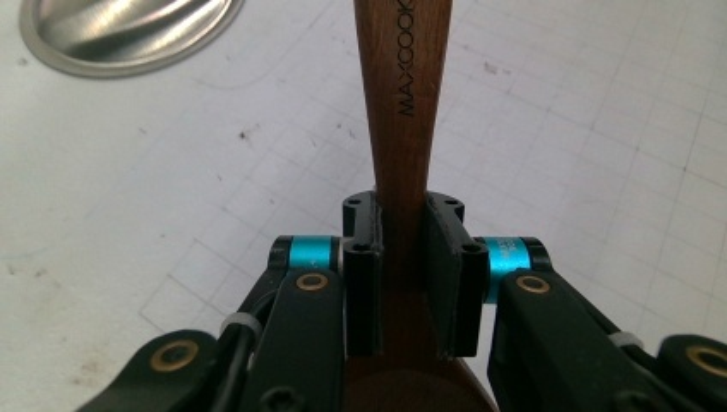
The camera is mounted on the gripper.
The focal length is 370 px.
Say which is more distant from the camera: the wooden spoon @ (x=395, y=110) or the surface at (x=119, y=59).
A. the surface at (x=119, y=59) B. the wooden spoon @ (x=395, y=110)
A.
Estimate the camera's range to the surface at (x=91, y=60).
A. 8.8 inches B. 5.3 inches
A.
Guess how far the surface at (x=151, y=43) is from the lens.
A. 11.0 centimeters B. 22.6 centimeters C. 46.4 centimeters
B.
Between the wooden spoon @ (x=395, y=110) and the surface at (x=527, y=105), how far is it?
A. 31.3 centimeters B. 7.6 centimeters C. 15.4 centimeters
C.
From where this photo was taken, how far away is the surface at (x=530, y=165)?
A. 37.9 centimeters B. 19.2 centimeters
B.
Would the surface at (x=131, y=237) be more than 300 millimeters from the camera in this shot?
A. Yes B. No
B.
